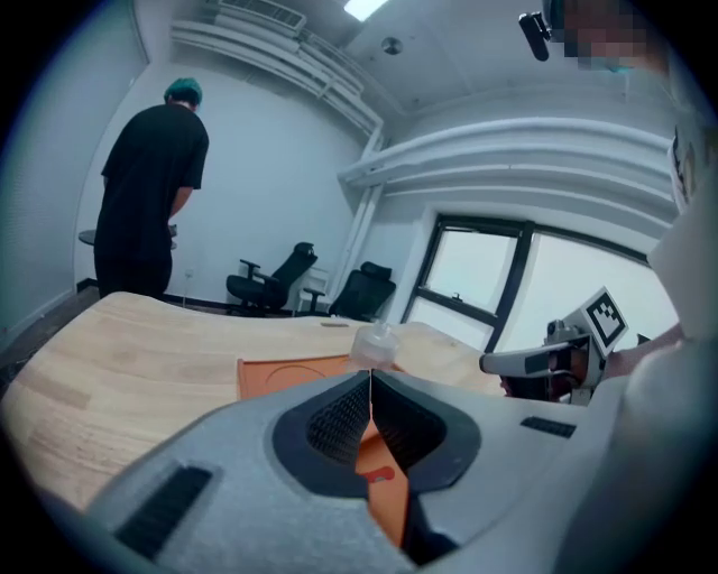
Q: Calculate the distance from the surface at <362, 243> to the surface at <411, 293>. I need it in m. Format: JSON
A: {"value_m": 0.90}
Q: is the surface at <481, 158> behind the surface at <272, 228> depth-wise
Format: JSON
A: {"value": false}
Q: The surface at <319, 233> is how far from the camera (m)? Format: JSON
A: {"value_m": 2.05}
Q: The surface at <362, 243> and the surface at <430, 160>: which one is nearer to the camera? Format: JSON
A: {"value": "surface at <430, 160>"}
